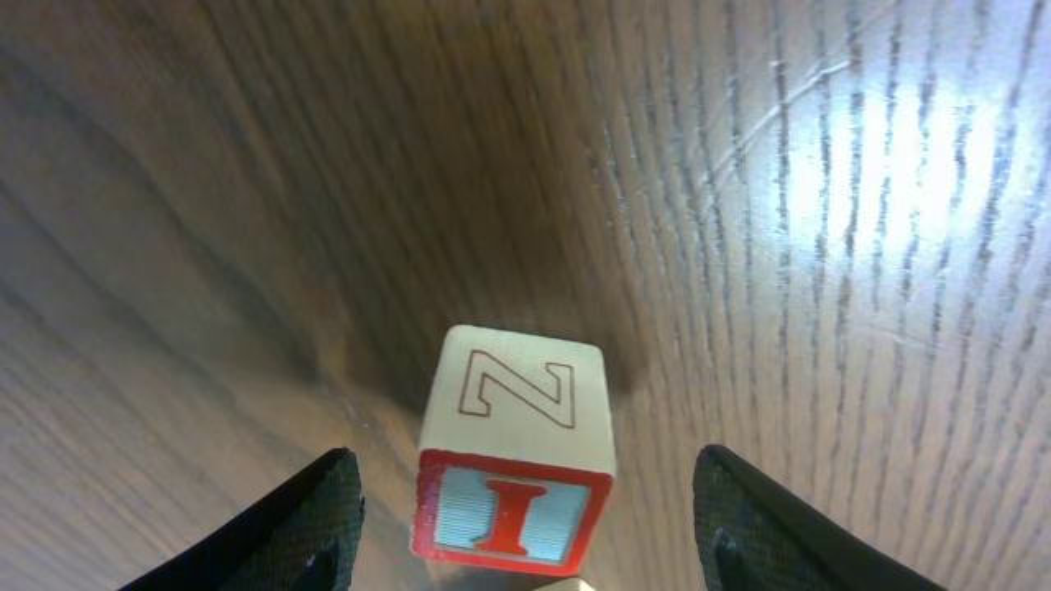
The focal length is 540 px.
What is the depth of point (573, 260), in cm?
9.3
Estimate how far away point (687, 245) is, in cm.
9.0
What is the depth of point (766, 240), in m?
0.089
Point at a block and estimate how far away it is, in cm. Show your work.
Position in the image: (516, 440)
Endpoints: (420, 438), (614, 466)
Size in pixels = sqrt((614 - 420)^2 + (466 - 438)^2) = 196 px
Physical size: about 2.9 cm
Distance from the camera = focal length * physical size / size in pixels = 540 * 2.9 / 196 = 8.0 cm
